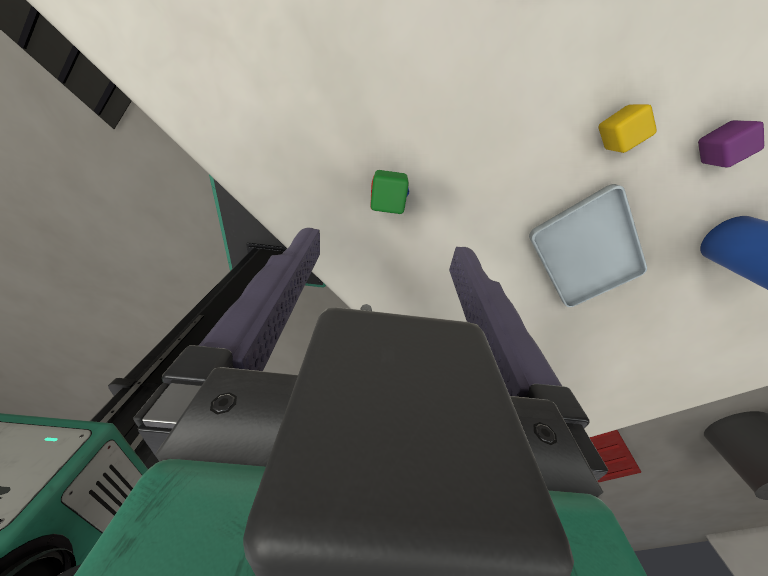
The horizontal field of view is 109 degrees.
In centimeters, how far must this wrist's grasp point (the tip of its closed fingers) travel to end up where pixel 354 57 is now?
22.9

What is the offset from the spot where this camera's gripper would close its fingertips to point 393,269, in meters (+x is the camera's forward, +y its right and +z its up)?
(0.231, 0.012, 0.004)

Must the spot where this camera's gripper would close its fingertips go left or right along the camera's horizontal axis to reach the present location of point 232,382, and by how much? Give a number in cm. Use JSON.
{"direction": "left", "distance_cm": 3.5}

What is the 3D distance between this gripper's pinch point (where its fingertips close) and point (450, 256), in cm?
23.7

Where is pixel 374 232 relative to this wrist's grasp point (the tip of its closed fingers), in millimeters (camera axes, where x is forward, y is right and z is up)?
(201, -14, 51)

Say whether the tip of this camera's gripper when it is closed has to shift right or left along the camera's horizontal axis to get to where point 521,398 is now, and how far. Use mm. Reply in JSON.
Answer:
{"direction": "right", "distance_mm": 31}

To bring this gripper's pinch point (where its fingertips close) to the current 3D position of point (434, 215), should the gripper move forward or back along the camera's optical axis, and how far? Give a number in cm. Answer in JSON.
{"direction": "forward", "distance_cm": 18.6}

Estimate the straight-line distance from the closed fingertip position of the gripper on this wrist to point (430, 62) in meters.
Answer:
0.227

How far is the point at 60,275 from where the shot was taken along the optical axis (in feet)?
4.762

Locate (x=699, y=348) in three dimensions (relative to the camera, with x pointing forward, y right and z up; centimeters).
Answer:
(46.6, 53.7, -10.3)

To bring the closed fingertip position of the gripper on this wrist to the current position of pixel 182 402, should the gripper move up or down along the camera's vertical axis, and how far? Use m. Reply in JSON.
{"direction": "down", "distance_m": 0.049}

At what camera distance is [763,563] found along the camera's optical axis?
2903 millimetres

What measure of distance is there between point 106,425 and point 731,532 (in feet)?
18.989

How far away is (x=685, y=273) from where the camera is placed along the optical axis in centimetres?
38.8

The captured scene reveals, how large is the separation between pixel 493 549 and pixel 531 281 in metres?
0.432

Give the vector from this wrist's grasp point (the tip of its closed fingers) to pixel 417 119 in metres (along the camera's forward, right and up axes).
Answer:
(0.128, 0.034, 0.159)

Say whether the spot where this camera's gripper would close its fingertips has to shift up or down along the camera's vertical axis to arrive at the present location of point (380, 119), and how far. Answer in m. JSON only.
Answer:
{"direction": "up", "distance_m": 0.159}

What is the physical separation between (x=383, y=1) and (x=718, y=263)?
1.629ft

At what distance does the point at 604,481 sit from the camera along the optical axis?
2.563 m

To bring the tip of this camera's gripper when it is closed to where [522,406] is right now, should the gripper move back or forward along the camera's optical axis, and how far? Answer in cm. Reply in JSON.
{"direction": "back", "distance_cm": 10.4}
